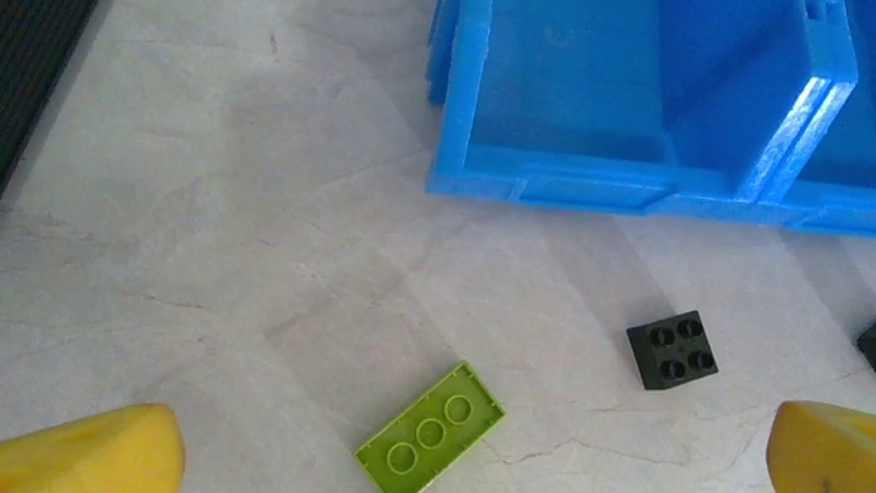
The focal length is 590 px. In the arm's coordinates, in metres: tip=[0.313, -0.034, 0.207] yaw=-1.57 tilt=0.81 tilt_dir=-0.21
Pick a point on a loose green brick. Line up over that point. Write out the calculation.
Loose green brick: pixel (430, 433)
Going straight down, the gripper lands at: (385, 426)
Offset right in the picture ≈ 0.020 m
Offset up in the picture ≈ -0.004 m
Picture right, in the arm's axes = (cos(yaw), sin(yaw)) = (cos(-1.57), sin(-1.57)) = (0.001, -1.000)
Picture up, in the arm's axes = (-sin(yaw), cos(yaw)) = (1.000, 0.001)
Move = offset right × picture right + offset up × picture up = 0.020 × (0.001, -1.000) + (-0.004) × (1.000, 0.001) = (-0.004, -0.020) m
Goal = tip + move = (0.313, -0.034) + (-0.004, -0.020) = (0.309, -0.054) m
Distance to move = √((-0.004)² + (-0.020)²) = 0.02040 m
Already lined up (within 0.02 m)? 0.02040 ≥ 0.02, so no
